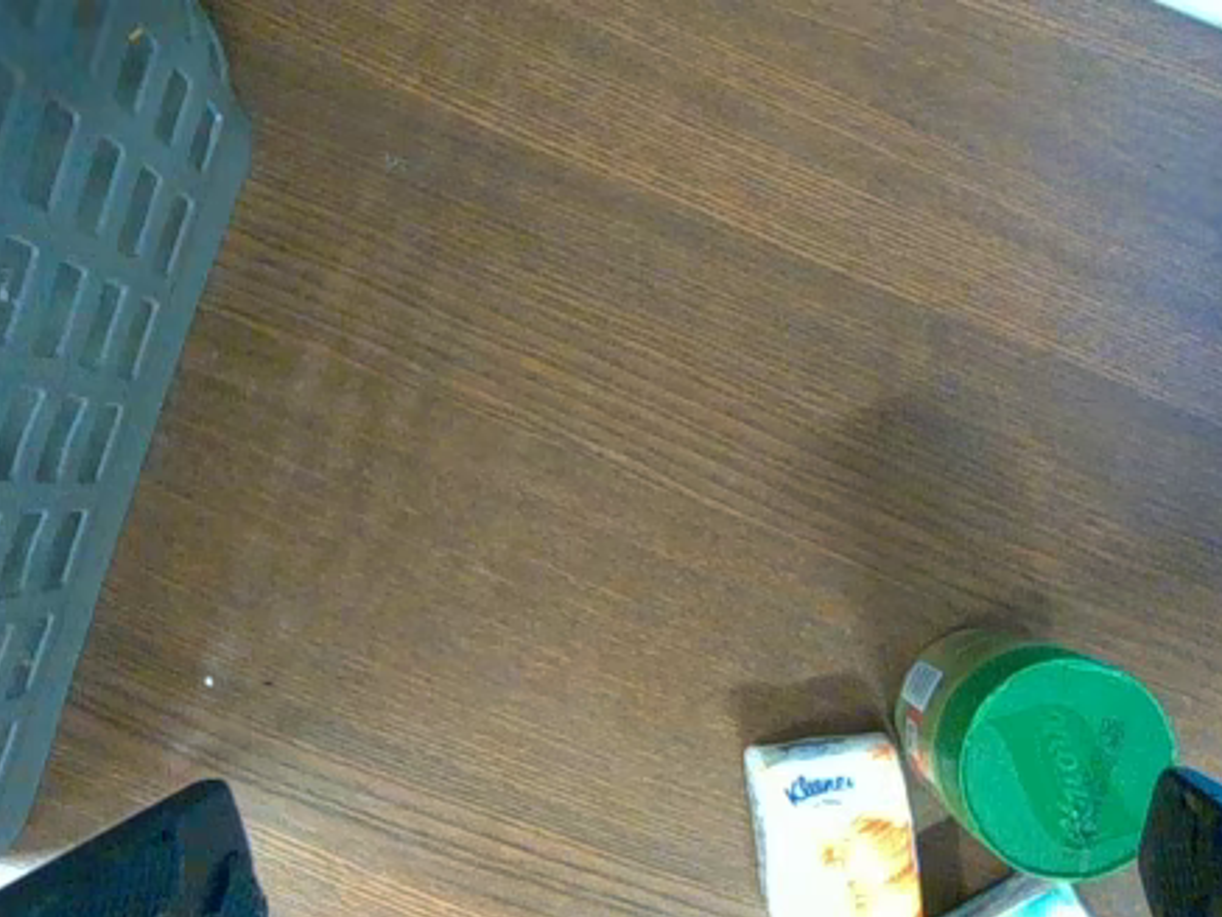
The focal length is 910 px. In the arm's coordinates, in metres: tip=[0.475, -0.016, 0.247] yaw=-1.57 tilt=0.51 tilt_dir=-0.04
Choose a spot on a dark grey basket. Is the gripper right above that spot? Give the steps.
Dark grey basket: pixel (32, 138)
Going straight down, the gripper lands at: (679, 630)
Offset right in the picture ~ -0.163 m
Offset up in the picture ~ 0.129 m
Picture right, in the arm's axes = (cos(yaw), sin(yaw)) = (cos(-1.57), sin(-1.57)) = (0.001, -1.000)
Picture up, in the arm's axes = (-sin(yaw), cos(yaw)) = (1.000, 0.001)
Move = offset right * picture right + offset up * picture up = -0.163 * (0.001, -1.000) + 0.129 * (1.000, 0.001) = (0.129, 0.163) m
New position = tip + move = (0.475, -0.016) + (0.129, 0.163) = (0.604, 0.147) m
Length of the move = sqrt(0.129**2 + 0.163**2) = 0.208 m
Lined up (within 0.02 m)? 0.208 >= 0.02, so no
